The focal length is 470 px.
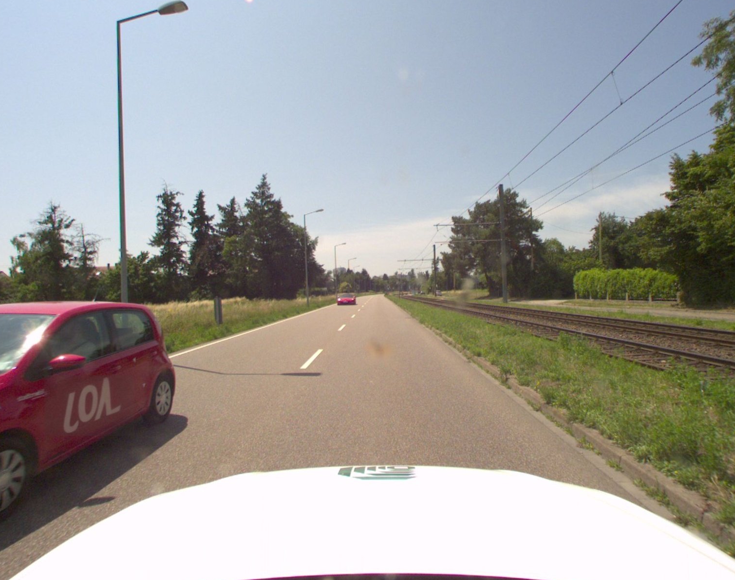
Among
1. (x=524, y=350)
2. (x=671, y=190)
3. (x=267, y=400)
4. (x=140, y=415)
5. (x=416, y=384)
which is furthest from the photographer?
(x=671, y=190)

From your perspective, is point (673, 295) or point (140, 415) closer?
point (140, 415)

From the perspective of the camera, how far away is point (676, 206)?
30.0 meters

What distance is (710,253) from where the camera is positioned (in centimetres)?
2671

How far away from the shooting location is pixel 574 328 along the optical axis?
57.0 feet

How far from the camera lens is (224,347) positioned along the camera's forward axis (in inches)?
534

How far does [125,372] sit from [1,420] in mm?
1250

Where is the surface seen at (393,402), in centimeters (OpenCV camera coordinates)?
(35, 152, 648)

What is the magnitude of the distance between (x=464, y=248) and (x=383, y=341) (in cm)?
6333

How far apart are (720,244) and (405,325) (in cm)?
1810

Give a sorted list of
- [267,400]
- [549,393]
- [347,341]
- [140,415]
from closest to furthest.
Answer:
[140,415]
[549,393]
[267,400]
[347,341]

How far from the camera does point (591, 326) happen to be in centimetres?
1789

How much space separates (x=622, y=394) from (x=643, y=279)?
33379 millimetres

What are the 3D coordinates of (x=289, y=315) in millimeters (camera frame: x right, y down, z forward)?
(-4872, 1564, 29618)

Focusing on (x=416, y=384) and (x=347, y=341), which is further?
(x=347, y=341)

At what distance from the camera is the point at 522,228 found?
58211 millimetres

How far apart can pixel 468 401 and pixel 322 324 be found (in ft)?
52.1

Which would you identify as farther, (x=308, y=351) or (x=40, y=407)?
(x=308, y=351)

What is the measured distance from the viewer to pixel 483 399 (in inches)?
258

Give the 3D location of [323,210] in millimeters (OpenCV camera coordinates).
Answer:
(-3841, -6855, 41437)

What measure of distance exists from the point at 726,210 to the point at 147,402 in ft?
92.2

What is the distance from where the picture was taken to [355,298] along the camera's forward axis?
53613mm

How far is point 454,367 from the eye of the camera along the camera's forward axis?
30.6 ft
